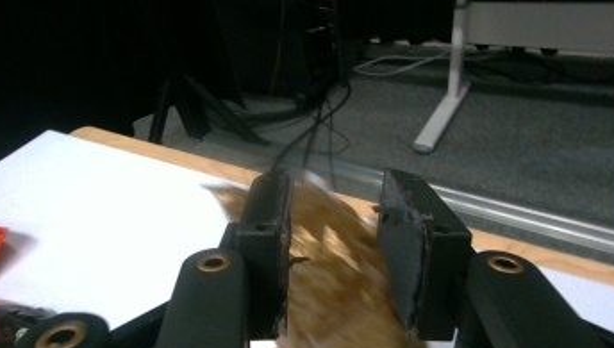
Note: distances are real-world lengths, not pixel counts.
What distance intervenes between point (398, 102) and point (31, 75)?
1367 mm

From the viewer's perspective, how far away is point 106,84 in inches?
56.49

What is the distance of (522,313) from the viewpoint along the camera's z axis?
57 millimetres

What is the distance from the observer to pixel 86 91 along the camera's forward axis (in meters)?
1.37

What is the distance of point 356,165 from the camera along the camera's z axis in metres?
1.45

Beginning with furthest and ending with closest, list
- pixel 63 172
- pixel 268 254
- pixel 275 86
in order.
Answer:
pixel 275 86 > pixel 63 172 > pixel 268 254

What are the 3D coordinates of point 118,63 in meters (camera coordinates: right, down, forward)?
(-0.718, -0.421, 1.465)

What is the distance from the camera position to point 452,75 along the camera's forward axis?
61.99 inches

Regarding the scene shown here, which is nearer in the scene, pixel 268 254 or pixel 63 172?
pixel 268 254

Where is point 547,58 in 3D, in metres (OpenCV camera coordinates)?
(1.071, -0.518, 1.765)

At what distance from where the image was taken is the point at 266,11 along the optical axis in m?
1.42

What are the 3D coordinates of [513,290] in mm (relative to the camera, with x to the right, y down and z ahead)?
(33, 19, 62)

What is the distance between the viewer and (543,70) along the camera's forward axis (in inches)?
67.14

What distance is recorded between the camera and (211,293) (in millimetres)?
60

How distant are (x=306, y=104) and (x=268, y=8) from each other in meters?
0.47

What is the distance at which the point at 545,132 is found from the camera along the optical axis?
4.638 ft

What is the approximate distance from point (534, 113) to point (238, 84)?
3.779 feet

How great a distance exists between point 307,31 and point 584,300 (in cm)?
151.1

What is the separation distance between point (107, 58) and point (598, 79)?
191.3cm

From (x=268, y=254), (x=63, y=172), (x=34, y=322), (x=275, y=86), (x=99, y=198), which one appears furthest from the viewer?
(x=275, y=86)

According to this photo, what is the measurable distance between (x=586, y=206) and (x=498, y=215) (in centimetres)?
24.6

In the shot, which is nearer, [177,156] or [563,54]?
[177,156]

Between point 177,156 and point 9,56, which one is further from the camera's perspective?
point 9,56
